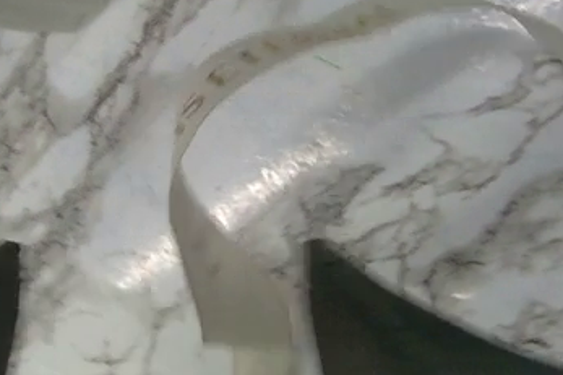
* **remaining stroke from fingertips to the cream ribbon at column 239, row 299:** 7 cm
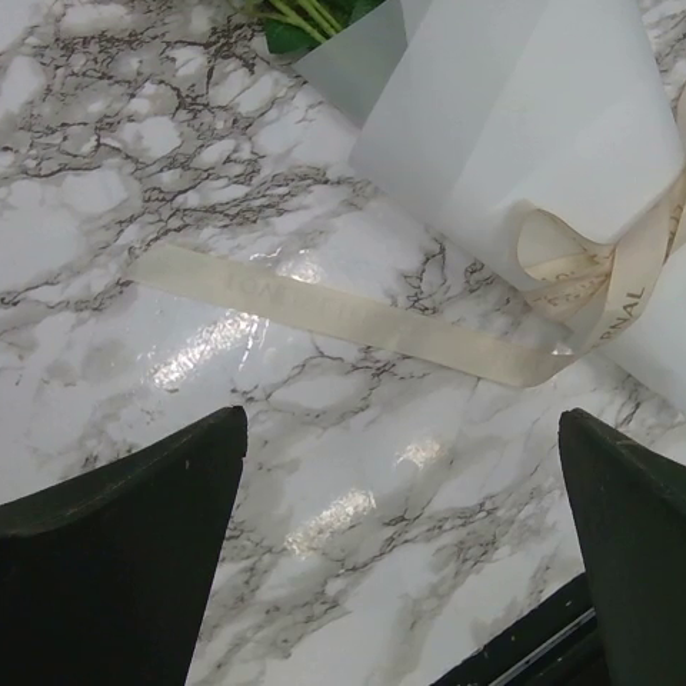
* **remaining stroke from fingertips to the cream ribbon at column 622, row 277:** 13 cm
